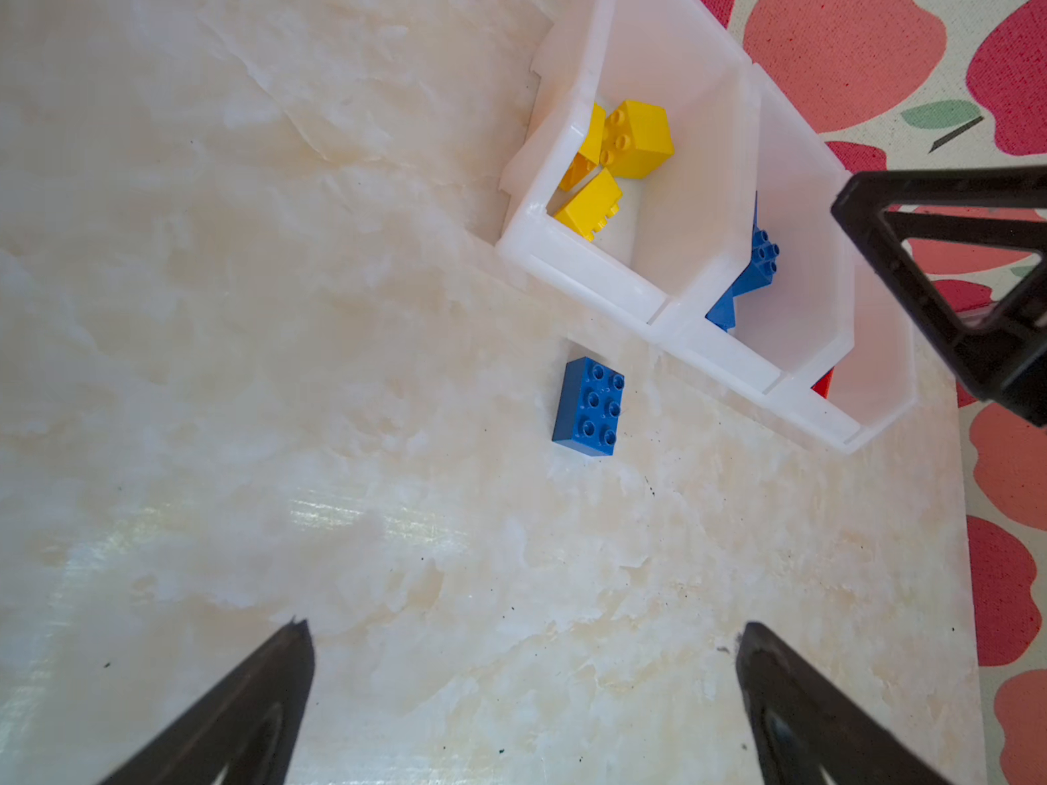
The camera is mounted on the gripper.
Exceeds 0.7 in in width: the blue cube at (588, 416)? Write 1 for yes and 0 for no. 1
